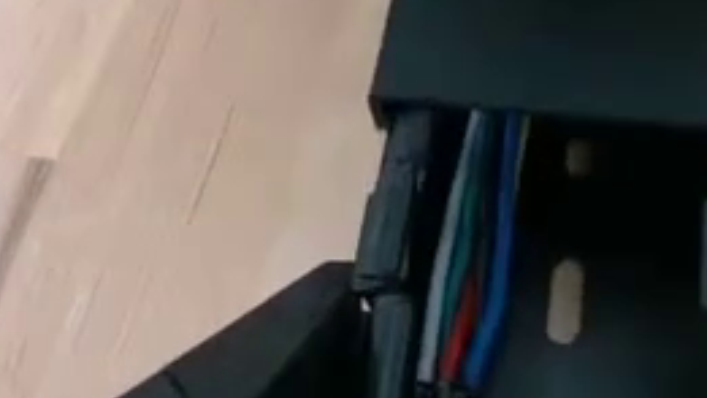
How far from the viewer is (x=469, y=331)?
3.97 inches

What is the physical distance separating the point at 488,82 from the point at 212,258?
0.218ft

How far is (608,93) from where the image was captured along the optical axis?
0.311ft

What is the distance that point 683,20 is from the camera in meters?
0.096

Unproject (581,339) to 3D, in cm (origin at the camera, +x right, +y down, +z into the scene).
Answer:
(3.3, 2.1, 12.5)

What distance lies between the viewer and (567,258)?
0.130 m

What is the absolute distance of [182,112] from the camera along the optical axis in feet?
0.529

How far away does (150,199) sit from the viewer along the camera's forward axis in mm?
155

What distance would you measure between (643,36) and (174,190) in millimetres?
87

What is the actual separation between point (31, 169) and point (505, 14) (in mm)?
97

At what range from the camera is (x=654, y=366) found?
122mm

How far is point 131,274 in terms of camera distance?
15.0 centimetres

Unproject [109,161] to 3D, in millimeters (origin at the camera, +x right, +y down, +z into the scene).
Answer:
(-41, -7, 160)

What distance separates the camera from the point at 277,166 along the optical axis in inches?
6.01

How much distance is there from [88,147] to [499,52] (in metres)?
0.089

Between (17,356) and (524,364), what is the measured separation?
0.080 meters

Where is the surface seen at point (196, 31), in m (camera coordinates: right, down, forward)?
(-0.028, -0.031, 0.168)
